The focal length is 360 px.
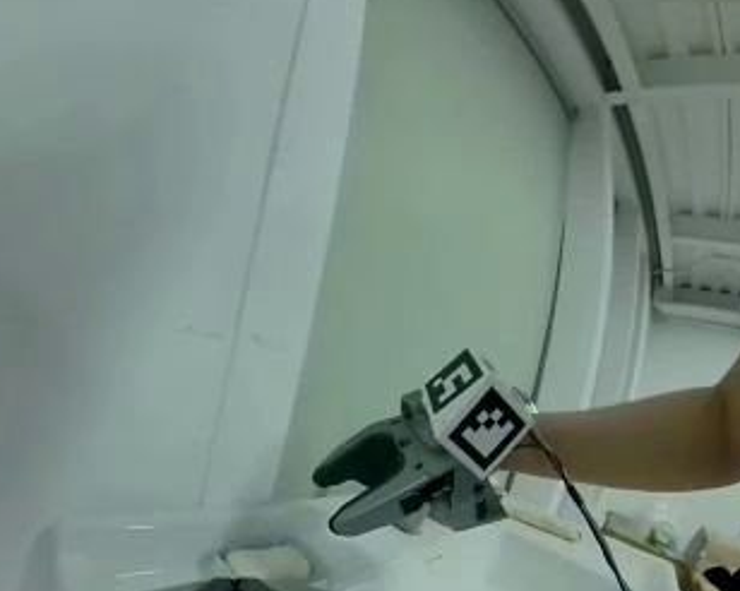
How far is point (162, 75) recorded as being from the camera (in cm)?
31.0

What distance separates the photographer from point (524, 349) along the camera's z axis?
59.29 inches

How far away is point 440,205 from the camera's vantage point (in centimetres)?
93.5

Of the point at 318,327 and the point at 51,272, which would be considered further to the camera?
the point at 318,327

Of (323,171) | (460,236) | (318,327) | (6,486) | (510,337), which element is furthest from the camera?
(510,337)

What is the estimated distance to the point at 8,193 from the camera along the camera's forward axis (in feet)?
0.67

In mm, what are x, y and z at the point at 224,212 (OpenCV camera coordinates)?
(-139, -89, 353)

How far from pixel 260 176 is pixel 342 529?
364 mm

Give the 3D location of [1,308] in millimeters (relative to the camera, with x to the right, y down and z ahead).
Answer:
(-283, -11, 194)

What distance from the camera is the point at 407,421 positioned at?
34.8 centimetres

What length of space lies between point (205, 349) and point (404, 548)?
412 millimetres

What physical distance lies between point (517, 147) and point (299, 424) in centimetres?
129.3

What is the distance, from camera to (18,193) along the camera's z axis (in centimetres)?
21.1

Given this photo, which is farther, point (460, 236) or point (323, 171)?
point (460, 236)

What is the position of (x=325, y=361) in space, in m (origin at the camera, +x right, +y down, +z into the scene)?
(-0.074, 0.113, 0.630)

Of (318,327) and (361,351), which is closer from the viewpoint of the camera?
(318,327)

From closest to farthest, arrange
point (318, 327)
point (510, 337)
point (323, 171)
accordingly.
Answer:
point (323, 171) < point (318, 327) < point (510, 337)

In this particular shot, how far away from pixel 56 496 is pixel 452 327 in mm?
933

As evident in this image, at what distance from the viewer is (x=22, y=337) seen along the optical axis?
0.671 ft

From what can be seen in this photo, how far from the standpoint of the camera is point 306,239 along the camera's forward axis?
42.8 centimetres

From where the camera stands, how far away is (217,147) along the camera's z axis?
350 millimetres

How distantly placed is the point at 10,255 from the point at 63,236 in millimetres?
48

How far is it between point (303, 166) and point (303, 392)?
350mm
